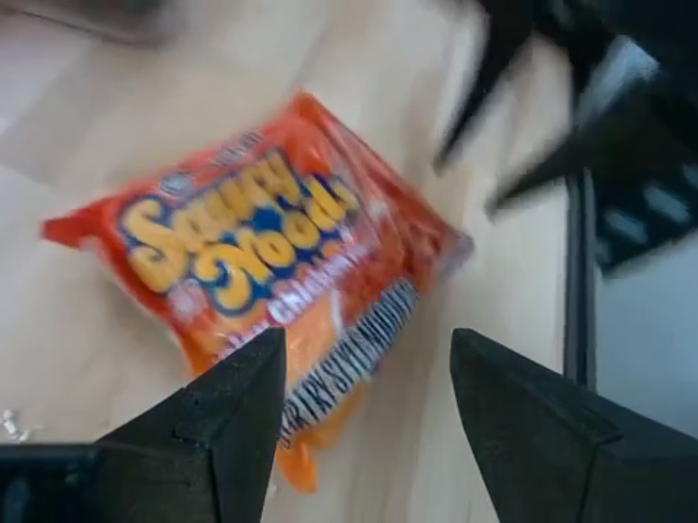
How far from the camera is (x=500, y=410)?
0.270 ft

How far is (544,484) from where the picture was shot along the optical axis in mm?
70

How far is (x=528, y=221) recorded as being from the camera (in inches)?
11.02

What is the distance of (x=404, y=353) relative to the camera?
0.686 ft

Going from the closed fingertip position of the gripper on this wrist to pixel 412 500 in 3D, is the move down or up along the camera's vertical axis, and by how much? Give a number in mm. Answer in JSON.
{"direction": "down", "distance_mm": 72}

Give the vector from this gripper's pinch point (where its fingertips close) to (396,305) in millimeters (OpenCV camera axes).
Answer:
(12, -4, 63)

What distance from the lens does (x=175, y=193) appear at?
16.1cm

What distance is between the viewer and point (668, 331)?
1584 mm

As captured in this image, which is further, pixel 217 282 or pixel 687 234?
pixel 687 234

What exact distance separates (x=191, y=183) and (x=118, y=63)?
0.335 ft

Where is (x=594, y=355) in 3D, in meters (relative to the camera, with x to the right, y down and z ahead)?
(0.128, 0.049, 0.251)

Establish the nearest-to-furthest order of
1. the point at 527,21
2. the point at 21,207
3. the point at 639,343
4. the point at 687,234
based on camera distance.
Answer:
1. the point at 527,21
2. the point at 21,207
3. the point at 687,234
4. the point at 639,343

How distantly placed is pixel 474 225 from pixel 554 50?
0.21 m

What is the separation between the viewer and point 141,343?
16.8 cm

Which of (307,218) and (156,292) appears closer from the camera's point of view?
(156,292)

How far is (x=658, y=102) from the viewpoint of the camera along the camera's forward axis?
0.15 m

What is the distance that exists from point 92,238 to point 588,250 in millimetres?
266

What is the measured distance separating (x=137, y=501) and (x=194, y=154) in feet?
0.63

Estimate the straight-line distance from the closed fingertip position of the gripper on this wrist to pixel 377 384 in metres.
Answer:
0.09

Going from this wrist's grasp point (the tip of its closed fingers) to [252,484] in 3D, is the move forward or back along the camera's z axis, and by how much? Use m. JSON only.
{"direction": "back", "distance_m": 0.033}

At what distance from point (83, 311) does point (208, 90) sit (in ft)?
0.41

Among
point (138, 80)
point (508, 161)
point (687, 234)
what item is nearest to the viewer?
point (138, 80)

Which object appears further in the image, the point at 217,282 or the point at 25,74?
the point at 25,74

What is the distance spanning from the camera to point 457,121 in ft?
0.61

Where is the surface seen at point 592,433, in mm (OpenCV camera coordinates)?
(32, 22, 62)

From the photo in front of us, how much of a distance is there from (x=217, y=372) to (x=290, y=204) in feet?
0.34

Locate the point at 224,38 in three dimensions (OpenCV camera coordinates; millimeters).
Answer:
(-68, -121, 253)
